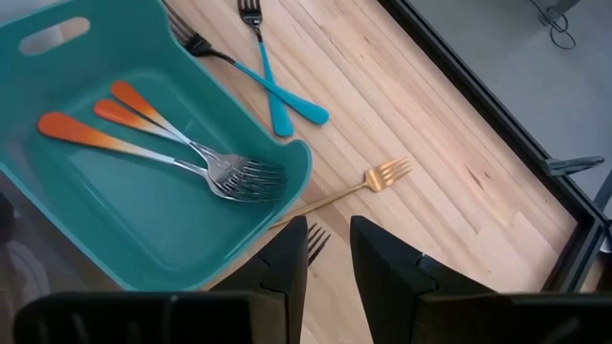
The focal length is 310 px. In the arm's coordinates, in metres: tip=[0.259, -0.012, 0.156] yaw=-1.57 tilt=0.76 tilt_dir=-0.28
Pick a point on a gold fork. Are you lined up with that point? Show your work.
Gold fork: pixel (383, 176)
Spot straight below the gripper: (266, 264)
Gap right in the picture ≈ 0.121 m
Gap up in the picture ≈ 0.093 m
Picture right, in the arm's axes = (cos(yaw), sin(yaw)) = (cos(-1.57), sin(-1.57)) = (0.001, -1.000)
Picture up, in the arm's axes = (-sin(yaw), cos(yaw)) = (1.000, 0.001)
Move = gap right · picture right + gap up · picture up = 0.121 · (0.001, -1.000) + 0.093 · (1.000, 0.001) = (0.093, -0.121) m
Goal = tip + move = (0.259, -0.012) + (0.093, -0.121) = (0.352, -0.133) m
Length of the move = √(0.093² + (-0.121)²) = 0.153 m
Lined up (within 0.02 m)? 0.153 ≥ 0.02, so no
